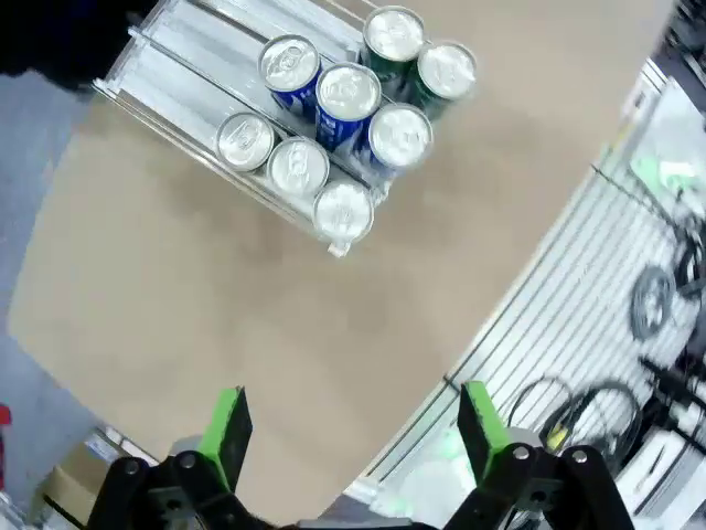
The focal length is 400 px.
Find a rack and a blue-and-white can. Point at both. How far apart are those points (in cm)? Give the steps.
Rack: pixel (184, 74), depth ≈ 40.8 cm
Blue-and-white can: pixel (395, 144), depth ≈ 30.2 cm
Difference in the image plane ≈ 27.2 cm
Depth difference = 40.8 − 30.2 = 10.6 cm
Distance = √(difference in the image plane² + depth difference²) = √(27.2² + 10.6²) = 29.2 cm
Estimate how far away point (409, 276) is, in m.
0.469
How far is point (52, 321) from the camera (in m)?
0.464
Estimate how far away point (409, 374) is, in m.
0.492
